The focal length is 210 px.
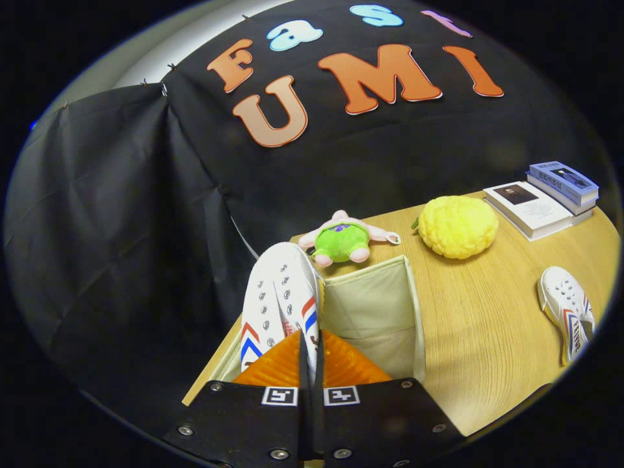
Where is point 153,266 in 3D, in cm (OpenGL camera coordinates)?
(-60.1, -13.2, -64.0)

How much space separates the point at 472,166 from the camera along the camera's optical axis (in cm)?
56.3

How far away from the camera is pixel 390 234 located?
1.713 feet

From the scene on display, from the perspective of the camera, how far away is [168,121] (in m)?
0.76

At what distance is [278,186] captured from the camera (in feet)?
2.87

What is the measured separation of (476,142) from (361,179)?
483 mm

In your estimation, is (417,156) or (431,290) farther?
(417,156)

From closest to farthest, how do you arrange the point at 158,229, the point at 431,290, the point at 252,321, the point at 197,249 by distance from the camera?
the point at 252,321 → the point at 431,290 → the point at 158,229 → the point at 197,249

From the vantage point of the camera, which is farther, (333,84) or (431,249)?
(333,84)

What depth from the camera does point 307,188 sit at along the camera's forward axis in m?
0.84

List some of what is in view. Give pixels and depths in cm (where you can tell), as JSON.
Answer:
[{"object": "open beige fabric storage box", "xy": [374, 305], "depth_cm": 25.7}, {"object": "wooden table", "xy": [475, 351]}, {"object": "yellow bumpy plush", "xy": [457, 227], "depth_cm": 32.5}, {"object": "white shoe", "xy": [279, 292], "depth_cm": 16.7}]

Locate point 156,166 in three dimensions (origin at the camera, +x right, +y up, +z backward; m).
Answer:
(-0.671, 0.345, -0.705)

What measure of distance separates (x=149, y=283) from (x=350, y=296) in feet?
2.46

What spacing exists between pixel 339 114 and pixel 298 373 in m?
0.80

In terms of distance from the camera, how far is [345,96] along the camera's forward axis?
1.929 feet

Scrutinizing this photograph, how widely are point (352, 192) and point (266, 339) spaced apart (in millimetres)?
734

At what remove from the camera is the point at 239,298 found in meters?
1.01

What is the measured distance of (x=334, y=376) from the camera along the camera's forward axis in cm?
8.0
